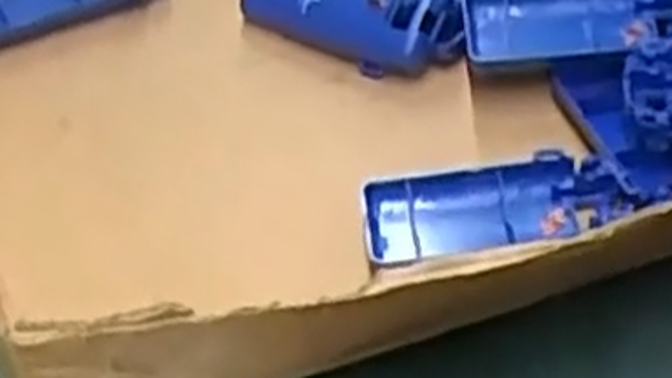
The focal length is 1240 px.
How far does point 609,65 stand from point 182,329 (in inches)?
8.68

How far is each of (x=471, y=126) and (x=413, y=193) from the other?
0.058 meters

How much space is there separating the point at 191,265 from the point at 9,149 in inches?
3.55

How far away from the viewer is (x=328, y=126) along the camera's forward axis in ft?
1.696

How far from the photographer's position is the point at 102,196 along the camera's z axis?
1.608 ft

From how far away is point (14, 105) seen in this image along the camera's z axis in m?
0.526

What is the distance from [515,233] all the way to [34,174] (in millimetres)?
192

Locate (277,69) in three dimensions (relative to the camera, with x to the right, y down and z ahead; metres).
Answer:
(-0.025, -0.051, 0.537)

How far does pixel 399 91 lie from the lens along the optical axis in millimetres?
523

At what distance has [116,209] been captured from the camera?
1.601 ft

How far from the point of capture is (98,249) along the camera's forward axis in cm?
47.6

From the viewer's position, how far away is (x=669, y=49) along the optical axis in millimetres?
485

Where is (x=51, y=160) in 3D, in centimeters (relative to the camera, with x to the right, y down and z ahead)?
(-11.4, -1.1, 50.1)

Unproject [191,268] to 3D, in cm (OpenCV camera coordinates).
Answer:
(-5.6, 3.1, 47.5)

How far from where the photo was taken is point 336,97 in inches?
20.69

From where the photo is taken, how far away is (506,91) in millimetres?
501
